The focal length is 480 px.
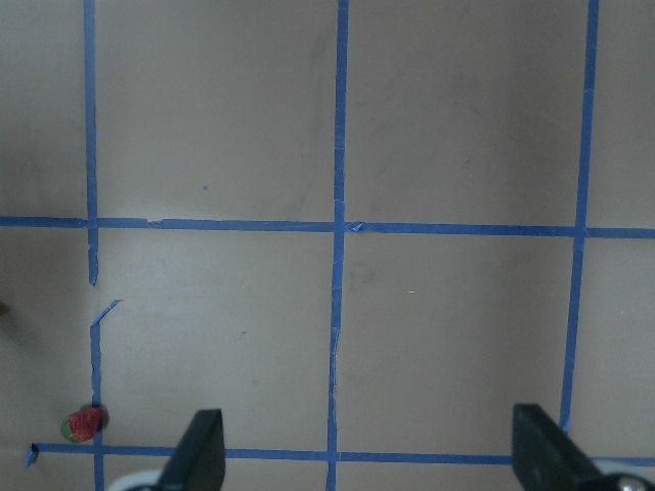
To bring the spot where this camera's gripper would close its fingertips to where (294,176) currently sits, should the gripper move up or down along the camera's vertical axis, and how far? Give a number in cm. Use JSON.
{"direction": "up", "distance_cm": 12.6}

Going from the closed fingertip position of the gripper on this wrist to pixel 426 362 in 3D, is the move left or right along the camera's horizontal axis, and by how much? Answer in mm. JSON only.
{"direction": "right", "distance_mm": 86}

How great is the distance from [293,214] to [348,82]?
0.136 meters

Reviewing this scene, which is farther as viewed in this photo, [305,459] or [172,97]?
[305,459]

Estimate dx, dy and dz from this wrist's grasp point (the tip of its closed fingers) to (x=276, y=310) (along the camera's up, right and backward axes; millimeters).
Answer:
(-6, -64, -316)

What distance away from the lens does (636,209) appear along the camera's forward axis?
1.508ft

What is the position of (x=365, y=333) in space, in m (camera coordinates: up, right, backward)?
(-0.088, 0.037, -0.478)

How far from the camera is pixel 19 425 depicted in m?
0.496

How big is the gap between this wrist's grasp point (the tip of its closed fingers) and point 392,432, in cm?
36.0

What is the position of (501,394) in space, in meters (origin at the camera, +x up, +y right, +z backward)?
(-0.150, 0.176, -0.484)

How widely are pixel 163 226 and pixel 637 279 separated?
471mm

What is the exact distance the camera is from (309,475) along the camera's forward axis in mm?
498

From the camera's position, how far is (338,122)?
1.490 feet

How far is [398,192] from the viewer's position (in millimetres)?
461

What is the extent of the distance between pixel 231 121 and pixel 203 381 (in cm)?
26.2

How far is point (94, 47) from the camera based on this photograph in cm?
44.9

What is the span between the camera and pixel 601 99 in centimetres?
44.8

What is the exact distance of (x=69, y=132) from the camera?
458 millimetres

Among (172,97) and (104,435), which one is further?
(104,435)

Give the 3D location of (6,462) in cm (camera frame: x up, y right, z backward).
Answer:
(-23.0, -34.3, -50.1)

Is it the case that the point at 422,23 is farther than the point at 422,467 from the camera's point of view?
No

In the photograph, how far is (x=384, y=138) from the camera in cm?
45.5

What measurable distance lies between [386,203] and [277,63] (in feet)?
0.549

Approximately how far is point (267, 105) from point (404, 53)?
0.138 m

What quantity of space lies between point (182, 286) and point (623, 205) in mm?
440
